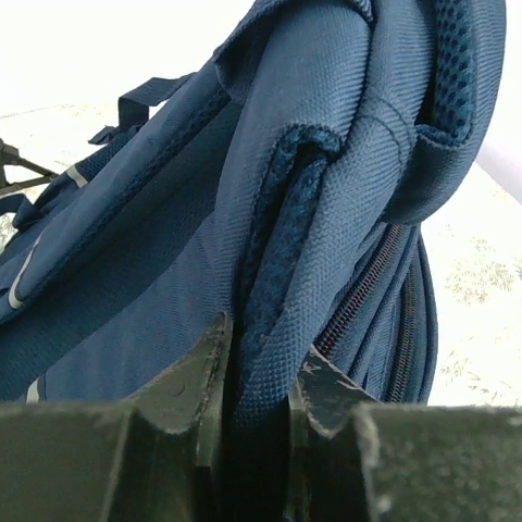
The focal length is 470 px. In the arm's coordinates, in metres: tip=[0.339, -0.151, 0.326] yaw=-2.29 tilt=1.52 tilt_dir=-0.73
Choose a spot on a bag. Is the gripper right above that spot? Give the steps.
Bag: pixel (248, 201)
Spot straight below the gripper: (258, 324)
Error right in the picture ≈ -0.019 m
Error up in the picture ≈ -0.004 m
Picture right, in the arm's axes = (cos(yaw), sin(yaw)) = (cos(-2.29), sin(-2.29)) = (-0.659, -0.752)
Picture up, in the arm's axes = (-sin(yaw), cos(yaw)) = (0.752, -0.659)
Move = error right * picture right + error up * picture up = -0.019 * (-0.659, -0.752) + (-0.004) * (0.752, -0.659) = (0.010, 0.017) m
Goal = tip + move = (0.339, -0.151) + (0.010, 0.017) = (0.349, -0.134) m
Distance to move = sqrt(0.010^2 + 0.017^2) = 0.01972 m
Lined up (within 0.02 m)? 0.01972 < 0.02, so yes
